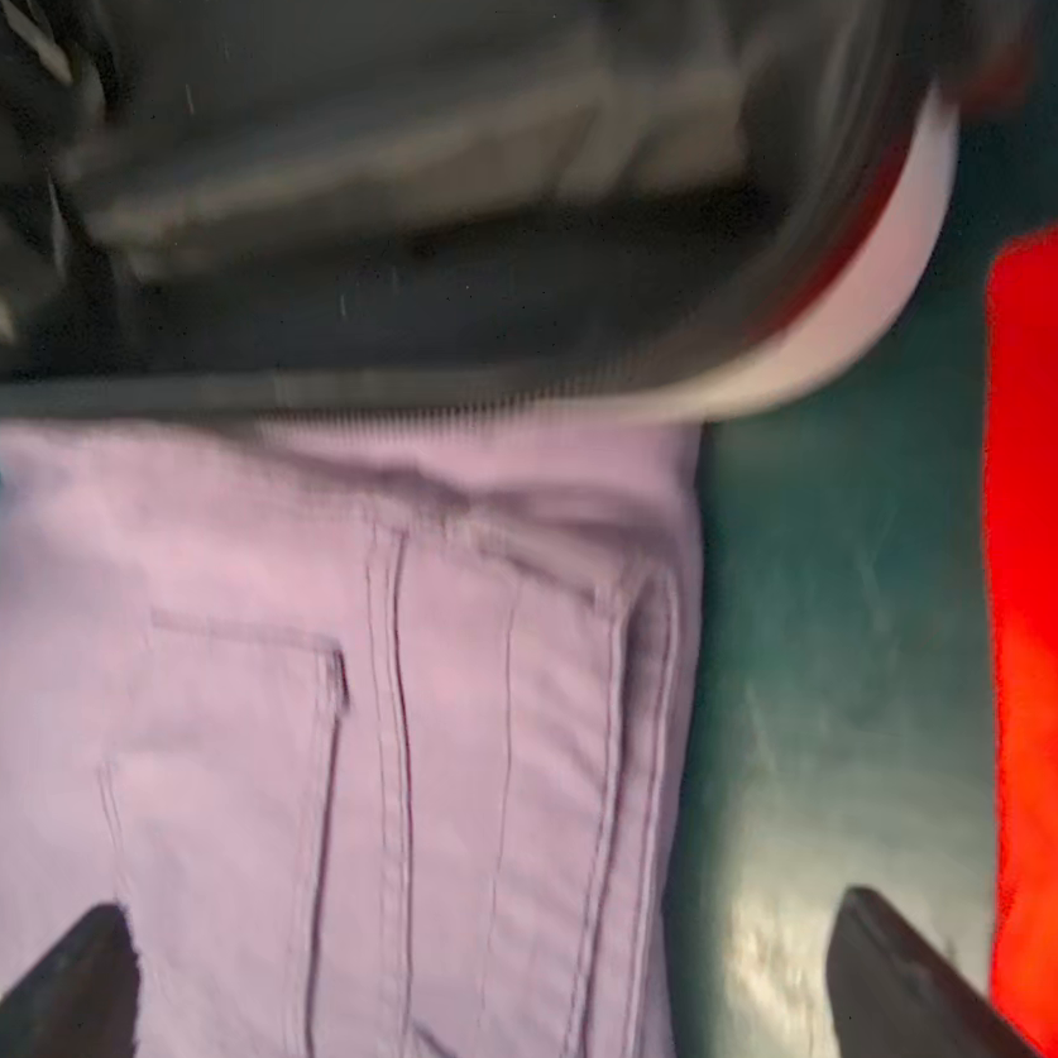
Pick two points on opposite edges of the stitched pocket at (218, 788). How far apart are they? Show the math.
Physical span: about 13.5 cm
Edge pixels: (197, 1034), (233, 626)
Apparent span = sqrt((233 - 197)^2 + (1034 - 626)^2) = 410 px
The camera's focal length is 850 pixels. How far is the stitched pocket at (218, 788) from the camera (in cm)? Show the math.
Depth = focal length * physical span / apparent span = 850 * 13.5 / 410 = 28.0 cm
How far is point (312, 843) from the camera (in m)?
0.267
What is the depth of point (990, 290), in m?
0.192
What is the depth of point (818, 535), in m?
0.209
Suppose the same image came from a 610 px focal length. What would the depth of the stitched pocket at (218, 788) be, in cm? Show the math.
Depth = focal length * physical span / apparent span = 610 * 13.5 / 410 = 20.1 cm
